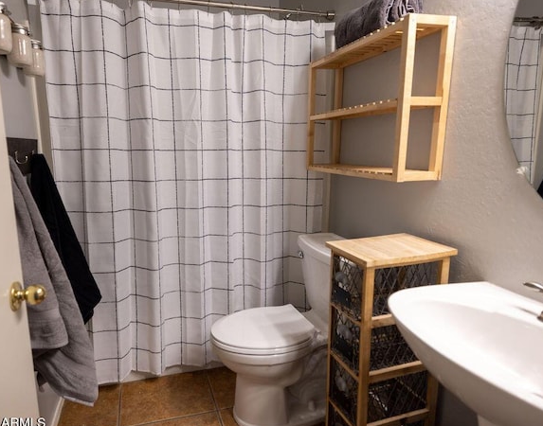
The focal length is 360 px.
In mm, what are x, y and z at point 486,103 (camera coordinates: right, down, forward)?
(648, -330, 1083)

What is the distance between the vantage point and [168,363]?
1994mm

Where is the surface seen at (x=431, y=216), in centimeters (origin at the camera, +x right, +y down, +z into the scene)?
(58, 1, 131)

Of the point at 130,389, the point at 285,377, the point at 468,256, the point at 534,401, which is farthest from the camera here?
the point at 130,389

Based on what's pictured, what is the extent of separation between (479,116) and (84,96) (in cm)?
159

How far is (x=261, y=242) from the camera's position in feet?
6.46

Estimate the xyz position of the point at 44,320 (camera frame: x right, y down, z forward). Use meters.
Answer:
(-0.71, 0.34, 1.12)

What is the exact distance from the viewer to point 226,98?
1795 millimetres

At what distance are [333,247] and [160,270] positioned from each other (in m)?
0.99

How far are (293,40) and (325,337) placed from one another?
147 centimetres

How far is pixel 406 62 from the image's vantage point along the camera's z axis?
1.14 meters

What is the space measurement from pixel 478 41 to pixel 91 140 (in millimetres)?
1586

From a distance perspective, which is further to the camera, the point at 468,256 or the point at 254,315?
the point at 254,315

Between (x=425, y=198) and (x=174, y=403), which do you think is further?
(x=174, y=403)

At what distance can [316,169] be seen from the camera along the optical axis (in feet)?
5.84

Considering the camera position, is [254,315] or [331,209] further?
[331,209]

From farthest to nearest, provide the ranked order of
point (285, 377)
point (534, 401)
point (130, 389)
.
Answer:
point (130, 389) > point (285, 377) > point (534, 401)

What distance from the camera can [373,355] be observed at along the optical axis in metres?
1.27

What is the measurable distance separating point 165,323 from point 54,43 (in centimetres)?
145

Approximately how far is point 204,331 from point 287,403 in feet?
1.89

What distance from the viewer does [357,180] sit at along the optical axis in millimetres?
1754

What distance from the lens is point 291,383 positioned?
5.27 feet

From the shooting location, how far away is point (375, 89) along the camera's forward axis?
1.57 m
